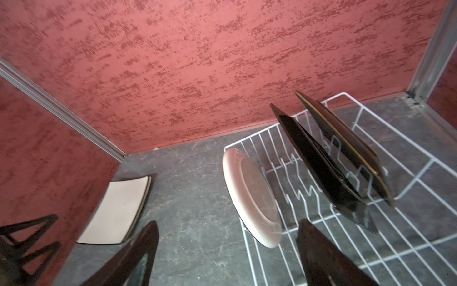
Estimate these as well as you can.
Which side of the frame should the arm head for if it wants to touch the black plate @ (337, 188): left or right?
Right

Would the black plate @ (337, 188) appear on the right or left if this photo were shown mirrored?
Left

